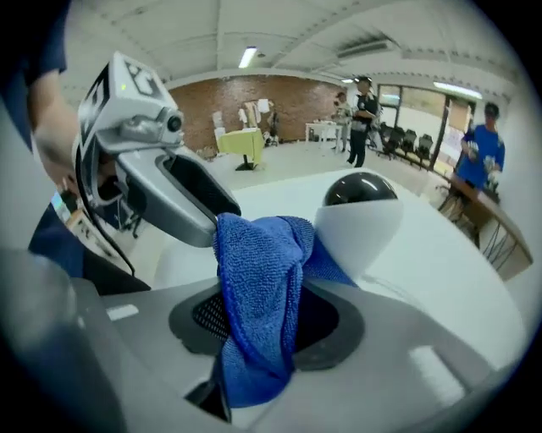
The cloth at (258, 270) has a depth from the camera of 0.07 m.
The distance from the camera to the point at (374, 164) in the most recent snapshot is 2.42 m.
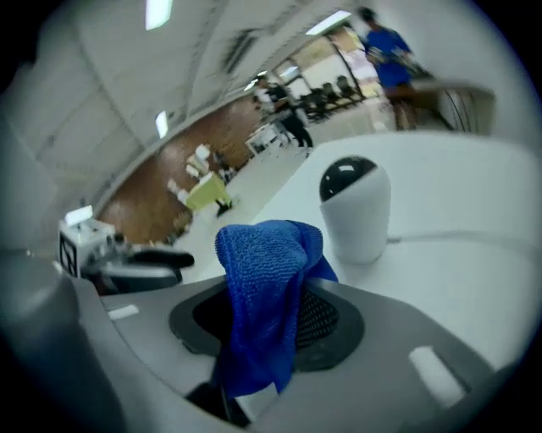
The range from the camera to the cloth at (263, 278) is 0.07 m.
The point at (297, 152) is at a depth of 2.68 m.
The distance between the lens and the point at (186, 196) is 3.48 m.
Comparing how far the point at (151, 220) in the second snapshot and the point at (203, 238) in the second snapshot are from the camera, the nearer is the point at (203, 238) in the second snapshot.
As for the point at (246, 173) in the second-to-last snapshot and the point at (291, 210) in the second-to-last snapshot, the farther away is the point at (246, 173) in the second-to-last snapshot.
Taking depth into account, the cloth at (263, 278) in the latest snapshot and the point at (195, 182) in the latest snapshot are 4.53 m apart.
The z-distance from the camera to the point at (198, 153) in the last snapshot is 3.41 m.
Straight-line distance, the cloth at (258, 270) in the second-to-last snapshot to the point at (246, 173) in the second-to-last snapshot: 2.49 m.
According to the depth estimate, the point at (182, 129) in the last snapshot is 3.21 m from the camera.
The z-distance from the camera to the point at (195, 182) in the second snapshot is 3.79 m.
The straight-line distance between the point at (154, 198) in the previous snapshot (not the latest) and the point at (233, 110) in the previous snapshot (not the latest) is 4.54 m.
